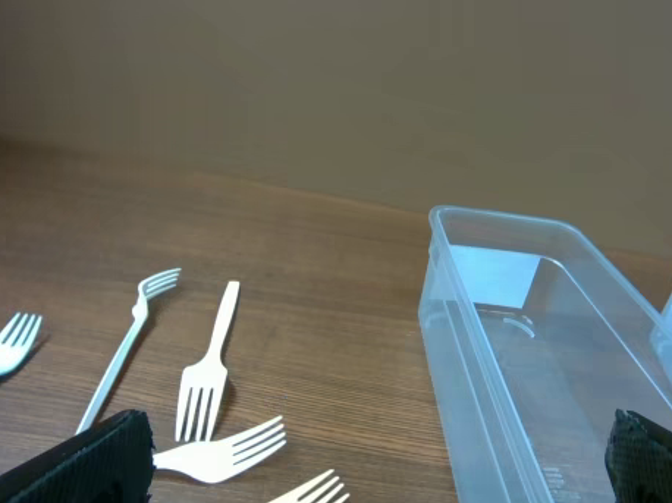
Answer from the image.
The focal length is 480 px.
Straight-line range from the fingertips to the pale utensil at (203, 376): 10 inches.
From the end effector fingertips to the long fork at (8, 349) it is 13 inches.
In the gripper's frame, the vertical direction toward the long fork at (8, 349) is down.
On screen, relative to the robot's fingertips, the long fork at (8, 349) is higher.
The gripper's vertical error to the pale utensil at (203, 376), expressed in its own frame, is 5 inches down.
